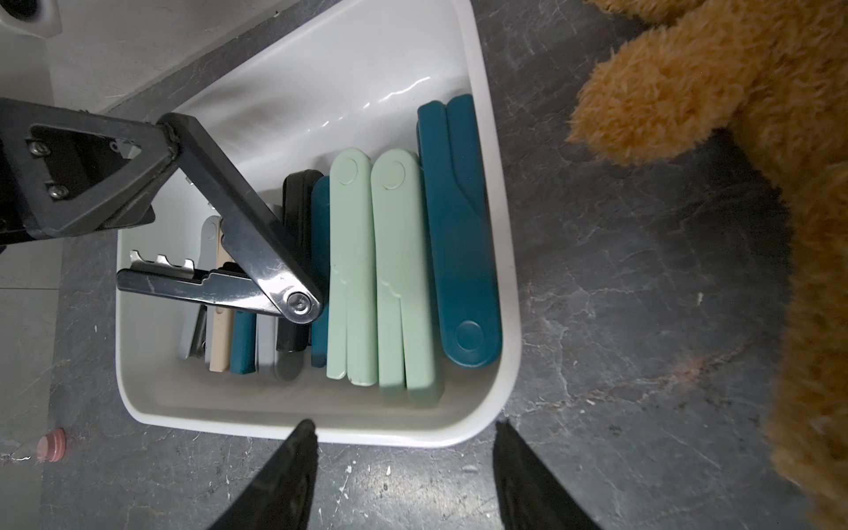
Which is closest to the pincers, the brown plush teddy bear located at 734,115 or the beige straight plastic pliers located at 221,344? brown plush teddy bear
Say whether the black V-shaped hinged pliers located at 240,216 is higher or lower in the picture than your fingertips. higher
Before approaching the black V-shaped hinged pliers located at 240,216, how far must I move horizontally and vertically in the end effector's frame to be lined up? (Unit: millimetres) left 101 / up 33
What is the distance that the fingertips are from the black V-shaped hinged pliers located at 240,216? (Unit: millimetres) 151
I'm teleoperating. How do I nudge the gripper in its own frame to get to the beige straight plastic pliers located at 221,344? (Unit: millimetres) left 165 / down 86 / forward 140
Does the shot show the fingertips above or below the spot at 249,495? above
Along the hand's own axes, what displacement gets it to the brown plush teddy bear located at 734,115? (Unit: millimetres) right 144 / up 85 / forward 84
